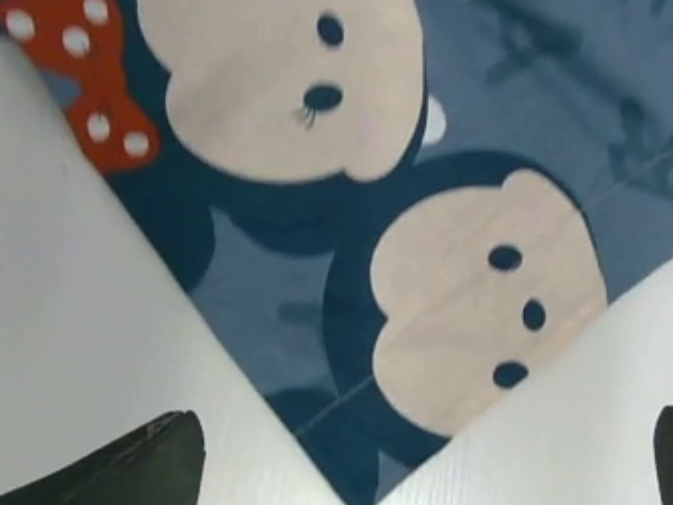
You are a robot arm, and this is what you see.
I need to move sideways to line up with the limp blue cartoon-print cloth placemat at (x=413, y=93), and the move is 0.007 metres left.
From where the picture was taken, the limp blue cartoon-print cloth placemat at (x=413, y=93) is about 0.384 metres away.
